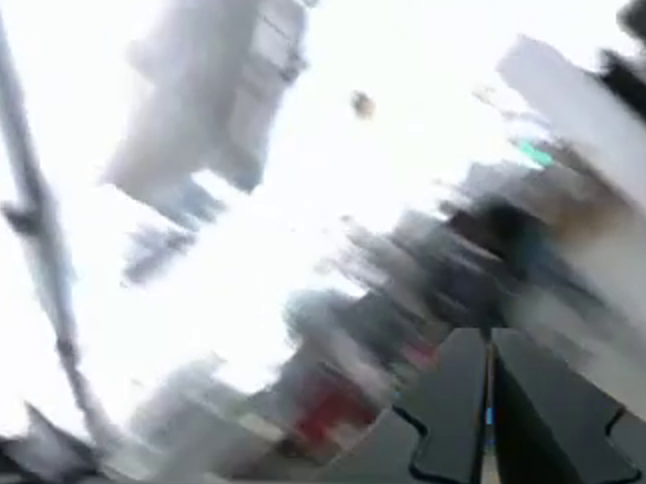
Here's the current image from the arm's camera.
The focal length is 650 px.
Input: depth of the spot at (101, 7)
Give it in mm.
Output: Approximately 3767 millimetres.
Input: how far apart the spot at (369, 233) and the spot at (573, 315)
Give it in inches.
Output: Straight line: 62.7 inches.
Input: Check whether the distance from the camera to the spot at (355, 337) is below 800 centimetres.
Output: Yes
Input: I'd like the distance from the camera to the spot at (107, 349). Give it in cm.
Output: I'd estimate 497.3 centimetres.
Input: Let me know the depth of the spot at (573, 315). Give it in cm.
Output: 447.0 centimetres or so.
